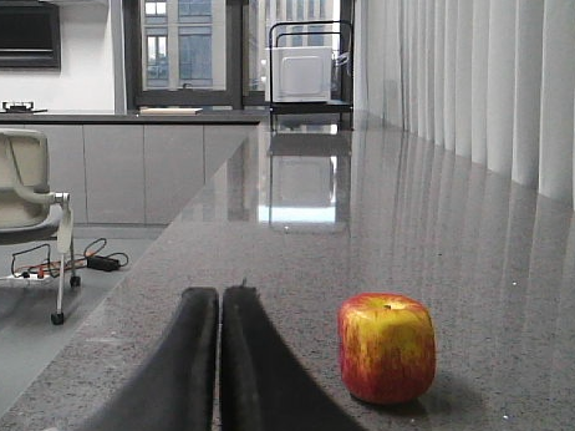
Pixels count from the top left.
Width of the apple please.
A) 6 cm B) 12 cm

A)

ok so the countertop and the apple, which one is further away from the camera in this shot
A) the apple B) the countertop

B)

